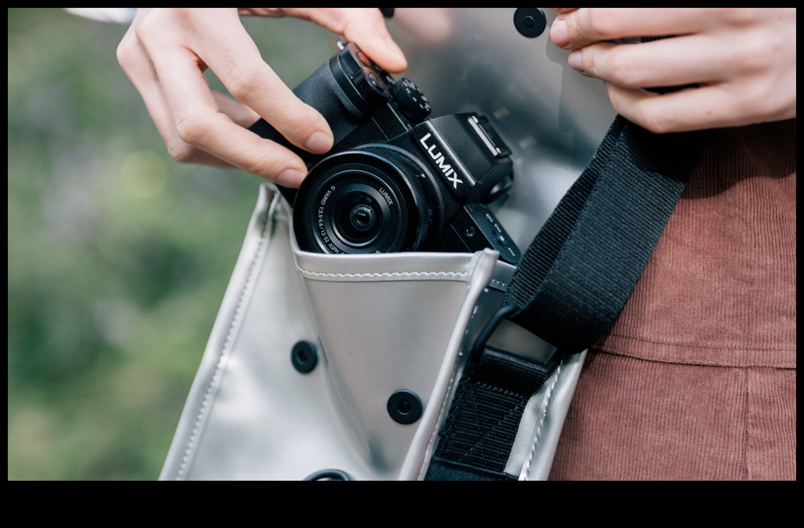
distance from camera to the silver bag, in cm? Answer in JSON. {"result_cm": 30}
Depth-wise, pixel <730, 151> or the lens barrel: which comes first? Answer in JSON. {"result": "pixel <730, 151>"}
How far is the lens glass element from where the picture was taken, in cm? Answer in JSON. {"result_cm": 32}
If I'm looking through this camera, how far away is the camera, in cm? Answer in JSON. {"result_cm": 31}
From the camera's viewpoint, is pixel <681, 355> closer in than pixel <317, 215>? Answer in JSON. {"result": true}
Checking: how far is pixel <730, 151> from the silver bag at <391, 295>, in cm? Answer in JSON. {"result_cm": 13}
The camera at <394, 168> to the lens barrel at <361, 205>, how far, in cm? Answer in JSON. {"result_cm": 2}
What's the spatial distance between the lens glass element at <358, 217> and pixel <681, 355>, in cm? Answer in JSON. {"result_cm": 14}
